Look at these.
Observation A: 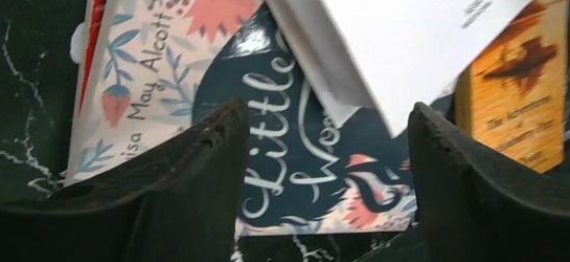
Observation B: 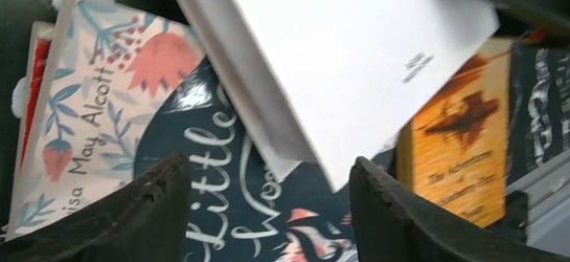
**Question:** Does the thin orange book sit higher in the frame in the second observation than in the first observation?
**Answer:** no

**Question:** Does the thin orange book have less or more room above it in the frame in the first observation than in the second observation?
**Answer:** less

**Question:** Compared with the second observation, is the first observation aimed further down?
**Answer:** yes

